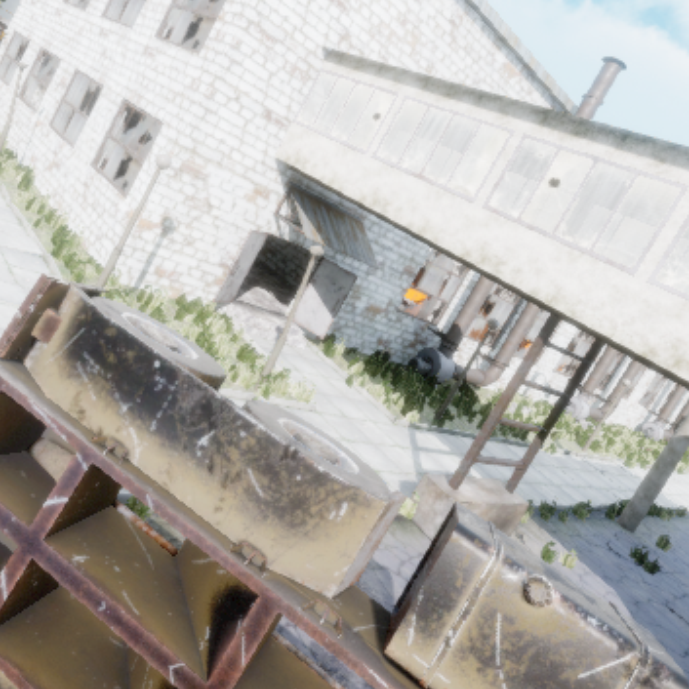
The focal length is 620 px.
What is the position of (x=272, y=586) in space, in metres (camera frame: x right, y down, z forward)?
(-0.44, 1.38, 3.90)

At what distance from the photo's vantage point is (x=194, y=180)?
14614 mm

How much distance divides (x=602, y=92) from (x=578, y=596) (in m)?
21.2

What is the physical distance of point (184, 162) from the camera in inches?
559

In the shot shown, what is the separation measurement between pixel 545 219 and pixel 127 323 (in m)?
23.1

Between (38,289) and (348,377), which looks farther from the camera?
(348,377)

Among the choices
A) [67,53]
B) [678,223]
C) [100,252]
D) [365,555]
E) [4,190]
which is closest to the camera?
[365,555]

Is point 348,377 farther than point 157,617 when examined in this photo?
Yes

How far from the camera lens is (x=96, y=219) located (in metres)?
15.7

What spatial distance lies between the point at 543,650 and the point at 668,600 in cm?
1391

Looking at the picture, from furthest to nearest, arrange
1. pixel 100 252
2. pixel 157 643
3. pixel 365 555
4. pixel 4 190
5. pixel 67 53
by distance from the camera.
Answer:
pixel 67 53 > pixel 4 190 > pixel 100 252 > pixel 365 555 > pixel 157 643

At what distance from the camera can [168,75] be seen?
14.9 m

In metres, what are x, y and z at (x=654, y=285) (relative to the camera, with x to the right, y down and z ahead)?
(4.53, -0.94, 9.43)

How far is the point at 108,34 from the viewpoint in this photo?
17.9m

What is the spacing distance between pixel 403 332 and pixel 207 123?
37.5 feet

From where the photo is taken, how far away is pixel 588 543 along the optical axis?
53.2ft

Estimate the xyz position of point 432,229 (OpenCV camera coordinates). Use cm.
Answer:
(169, -232, 1212)

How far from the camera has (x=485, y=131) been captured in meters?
15.7

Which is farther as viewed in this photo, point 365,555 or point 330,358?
point 330,358

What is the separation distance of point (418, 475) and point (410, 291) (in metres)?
15.9

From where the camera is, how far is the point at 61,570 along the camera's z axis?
13.3 feet

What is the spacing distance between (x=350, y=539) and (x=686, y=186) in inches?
317

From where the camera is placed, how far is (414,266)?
21.5m
